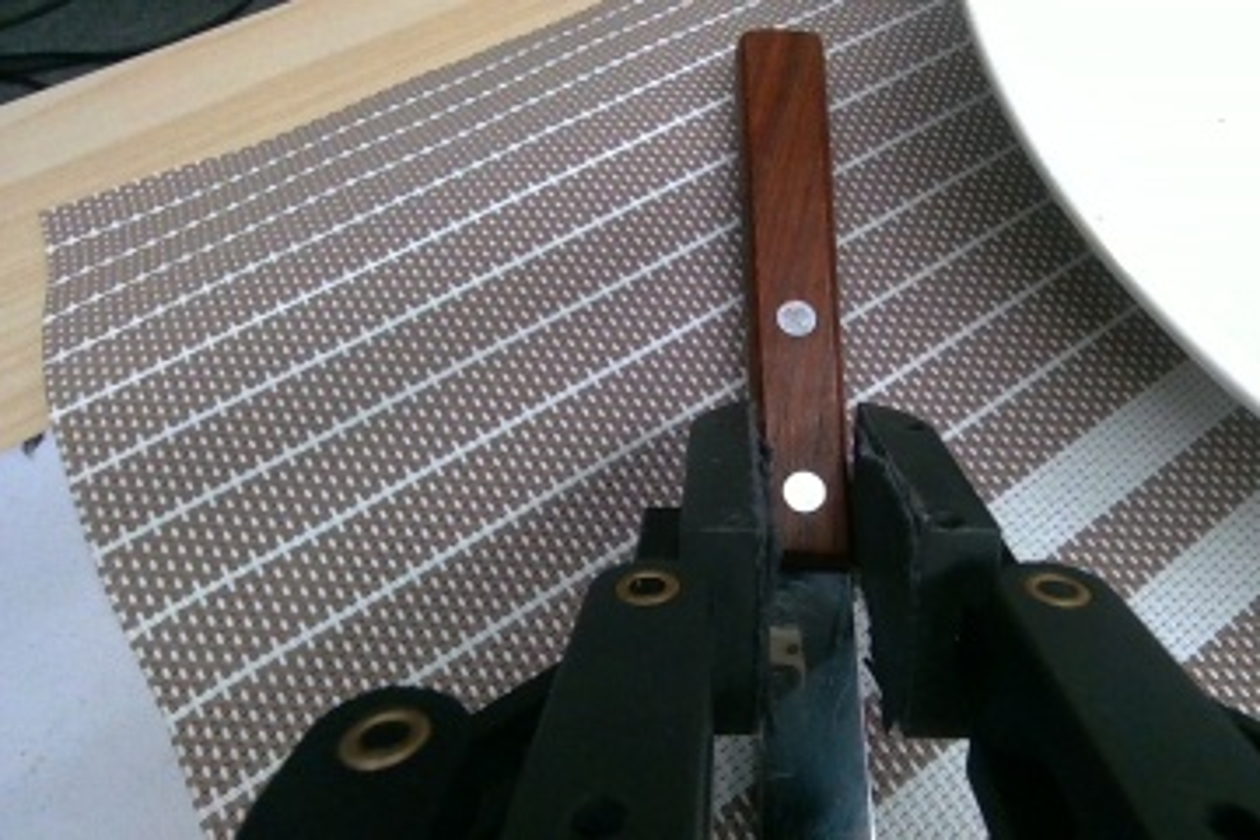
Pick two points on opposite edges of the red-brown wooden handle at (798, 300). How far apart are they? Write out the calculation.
True span ≈ 1.2 cm
Endpoints: (750, 303), (833, 298)
Apparent span = sqrt((833 - 750)^2 + (303 - 298)^2) = 83 px
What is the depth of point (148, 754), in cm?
9.7
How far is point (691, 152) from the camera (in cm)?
13.7
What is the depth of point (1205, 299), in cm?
9.2
